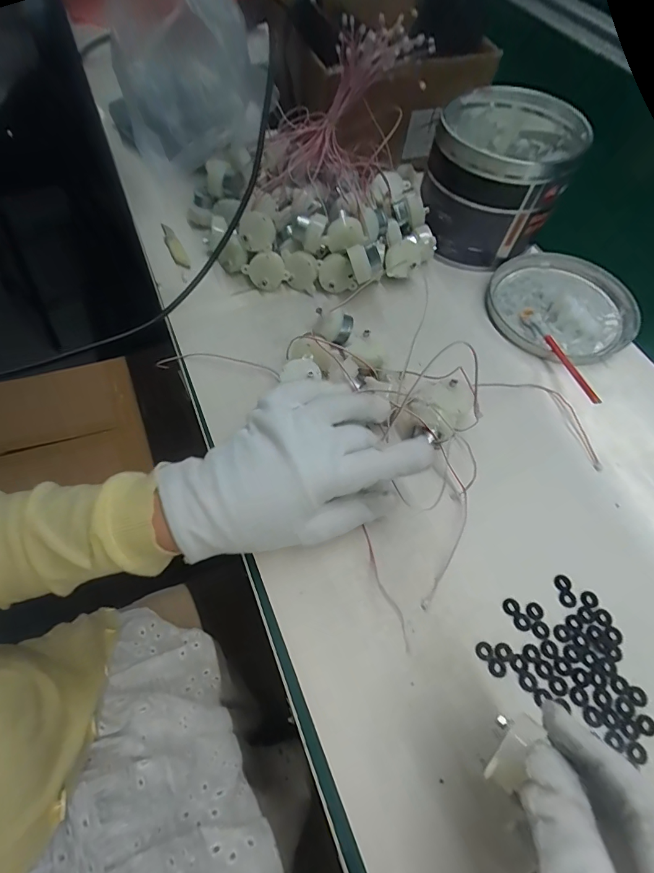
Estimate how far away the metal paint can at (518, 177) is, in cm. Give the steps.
Opposite edges: (494, 85), (494, 269)
Actual size ≈ 18.2 cm
Size in pixels = 269 − 85 = 184 px
Focal length ≈ 420 px
Depth = focal length × actual size / size in pixels = 420 × 18.2 / 184 = 41.5 cm
